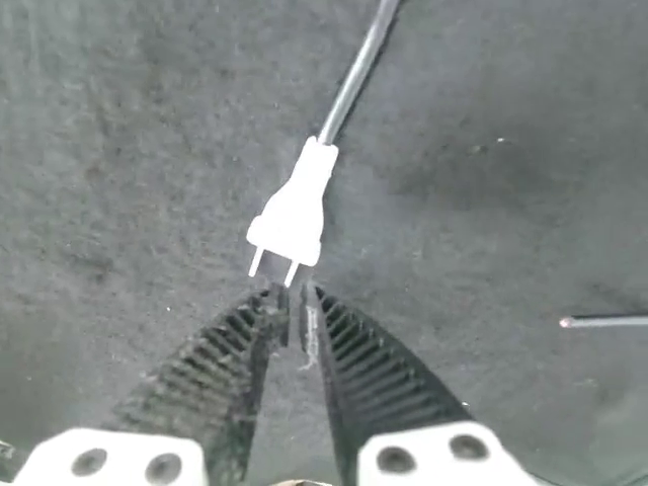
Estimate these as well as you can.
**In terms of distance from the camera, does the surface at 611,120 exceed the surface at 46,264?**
no

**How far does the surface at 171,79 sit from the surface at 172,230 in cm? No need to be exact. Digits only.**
5

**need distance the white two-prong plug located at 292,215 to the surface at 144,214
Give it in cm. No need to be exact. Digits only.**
5

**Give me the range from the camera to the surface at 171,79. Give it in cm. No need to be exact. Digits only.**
13

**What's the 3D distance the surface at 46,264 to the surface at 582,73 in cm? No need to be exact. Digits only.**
19

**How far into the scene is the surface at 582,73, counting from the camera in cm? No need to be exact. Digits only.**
12

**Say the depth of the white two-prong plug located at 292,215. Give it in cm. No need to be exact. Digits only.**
15

